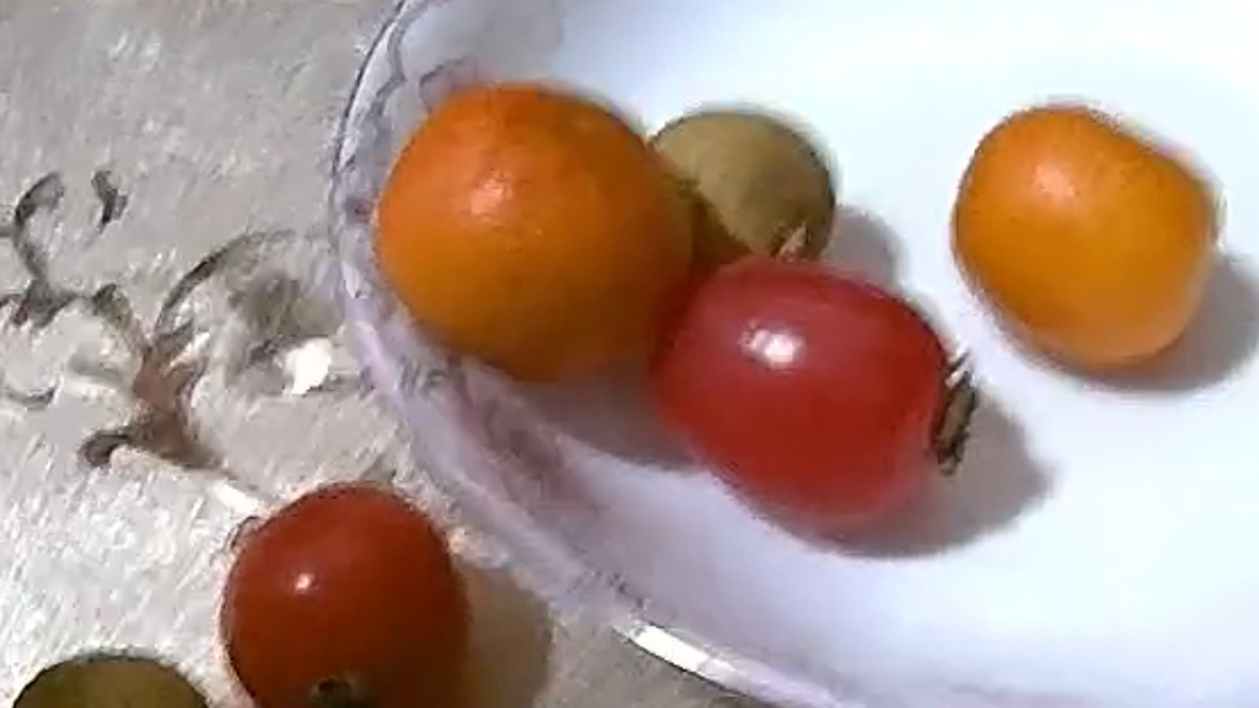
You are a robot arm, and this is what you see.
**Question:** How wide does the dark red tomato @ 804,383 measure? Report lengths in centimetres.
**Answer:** 3.3 cm.

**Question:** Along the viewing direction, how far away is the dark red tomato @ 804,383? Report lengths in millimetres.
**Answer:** 181 mm.

